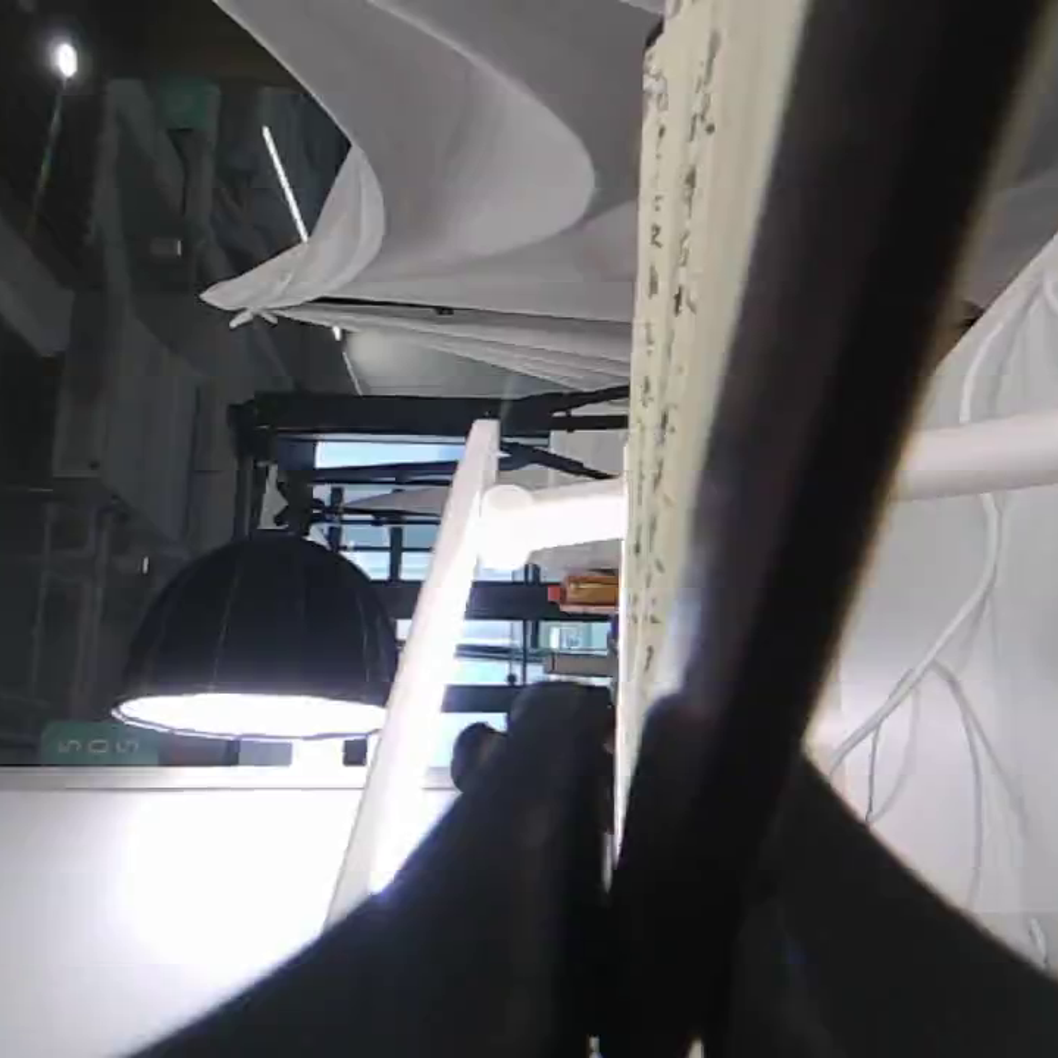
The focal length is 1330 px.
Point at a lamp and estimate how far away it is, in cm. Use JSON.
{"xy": [260, 656], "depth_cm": 363.1}
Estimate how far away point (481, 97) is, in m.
2.18
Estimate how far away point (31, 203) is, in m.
5.27
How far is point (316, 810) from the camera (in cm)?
440.2
